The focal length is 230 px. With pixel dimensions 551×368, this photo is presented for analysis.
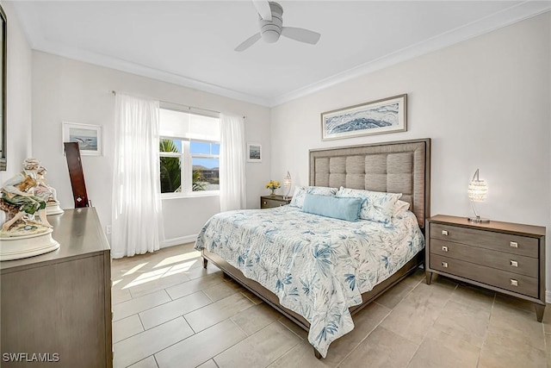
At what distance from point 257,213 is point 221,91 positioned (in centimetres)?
255

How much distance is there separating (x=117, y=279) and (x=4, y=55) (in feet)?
7.46

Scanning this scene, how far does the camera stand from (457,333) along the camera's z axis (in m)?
1.81

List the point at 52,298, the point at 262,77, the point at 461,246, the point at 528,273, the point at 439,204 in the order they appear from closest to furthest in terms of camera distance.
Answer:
the point at 52,298 < the point at 528,273 < the point at 461,246 < the point at 439,204 < the point at 262,77

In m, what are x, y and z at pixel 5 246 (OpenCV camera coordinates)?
(-0.98, 0.23, 0.84)

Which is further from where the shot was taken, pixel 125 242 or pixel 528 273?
pixel 125 242

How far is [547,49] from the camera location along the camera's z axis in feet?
7.13

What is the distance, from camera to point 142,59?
3203 mm

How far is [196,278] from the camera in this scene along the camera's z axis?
2.75 m

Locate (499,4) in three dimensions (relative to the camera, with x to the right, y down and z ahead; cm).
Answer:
(214, -171, 222)

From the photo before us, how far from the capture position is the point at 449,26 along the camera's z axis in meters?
2.53

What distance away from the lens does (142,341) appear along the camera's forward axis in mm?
1735

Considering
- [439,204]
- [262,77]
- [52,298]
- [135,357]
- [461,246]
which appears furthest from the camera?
[262,77]

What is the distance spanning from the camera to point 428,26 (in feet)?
8.29

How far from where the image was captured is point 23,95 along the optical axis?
91.0 inches

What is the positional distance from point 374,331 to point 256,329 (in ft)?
3.08

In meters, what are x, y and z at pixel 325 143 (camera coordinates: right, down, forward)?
(0.87, -0.71, 4.09)

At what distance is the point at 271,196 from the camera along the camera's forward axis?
4707mm

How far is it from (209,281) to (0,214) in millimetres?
1832

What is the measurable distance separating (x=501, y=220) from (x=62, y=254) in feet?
11.6

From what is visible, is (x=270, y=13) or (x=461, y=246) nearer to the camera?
(x=270, y=13)

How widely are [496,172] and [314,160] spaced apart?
2.37m
